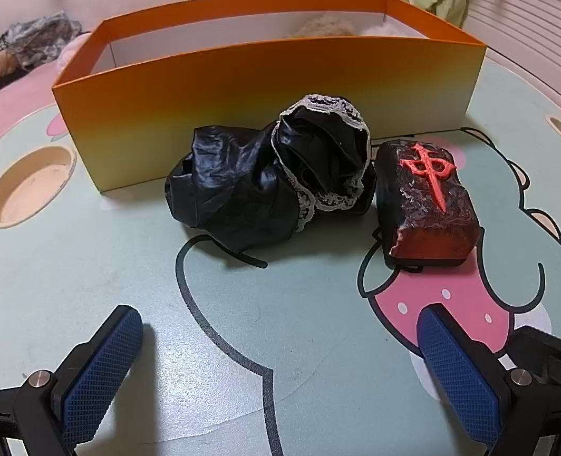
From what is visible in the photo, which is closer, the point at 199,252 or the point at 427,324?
the point at 427,324

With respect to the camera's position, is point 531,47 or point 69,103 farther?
point 531,47

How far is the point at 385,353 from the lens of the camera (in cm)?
10.3

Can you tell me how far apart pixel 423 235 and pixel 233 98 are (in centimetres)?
9.6

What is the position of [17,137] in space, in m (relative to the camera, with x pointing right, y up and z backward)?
(-0.222, 0.073, -0.199)

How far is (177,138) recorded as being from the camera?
0.465ft

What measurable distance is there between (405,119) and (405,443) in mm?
165

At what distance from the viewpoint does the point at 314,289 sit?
0.396ft

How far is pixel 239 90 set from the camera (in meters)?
0.130

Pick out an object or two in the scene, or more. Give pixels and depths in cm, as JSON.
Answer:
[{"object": "orange box", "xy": [265, 88], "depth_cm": 13.3}, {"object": "worktop", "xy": [80, 310], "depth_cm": 11.2}, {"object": "mahjong tile", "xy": [426, 202], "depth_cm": 11.3}]

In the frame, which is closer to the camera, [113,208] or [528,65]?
[113,208]

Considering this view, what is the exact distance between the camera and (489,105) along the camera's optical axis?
0.225 m

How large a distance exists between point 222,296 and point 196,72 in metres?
0.089

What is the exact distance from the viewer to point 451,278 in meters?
0.122

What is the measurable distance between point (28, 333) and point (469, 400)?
159mm

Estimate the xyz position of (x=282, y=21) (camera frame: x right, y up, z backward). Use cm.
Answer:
(0.2, 16.0, -21.6)

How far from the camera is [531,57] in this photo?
589 millimetres

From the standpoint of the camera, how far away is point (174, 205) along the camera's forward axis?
120 millimetres
